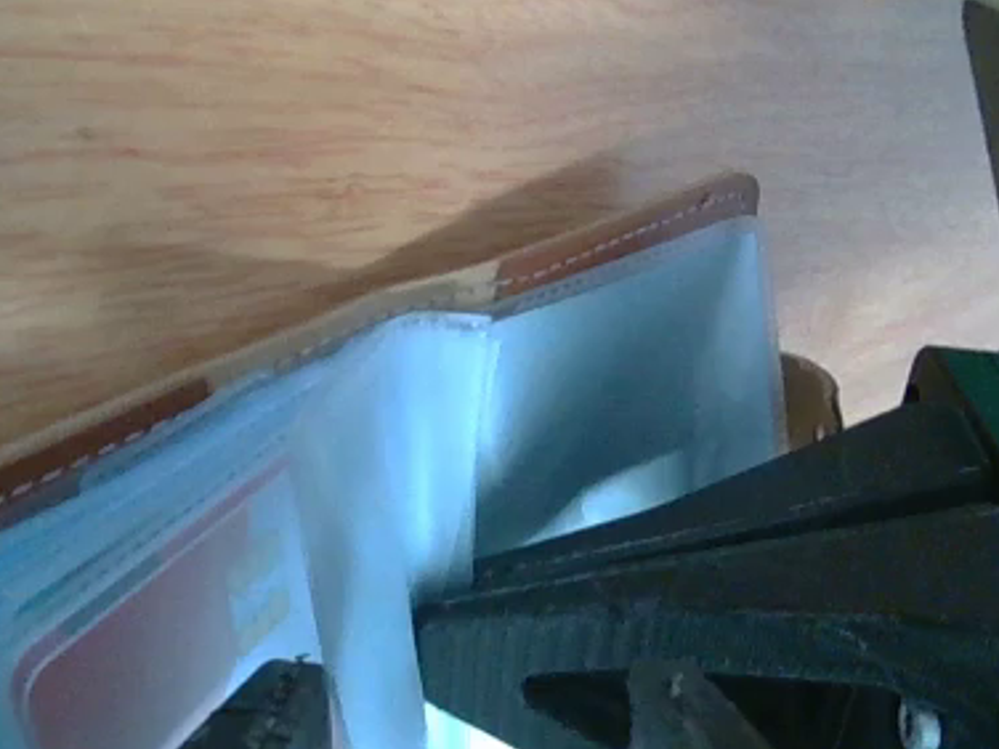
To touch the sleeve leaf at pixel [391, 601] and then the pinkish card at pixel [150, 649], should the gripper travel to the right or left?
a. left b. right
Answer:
a
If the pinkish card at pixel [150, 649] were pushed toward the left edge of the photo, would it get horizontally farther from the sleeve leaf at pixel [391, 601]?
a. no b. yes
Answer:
b
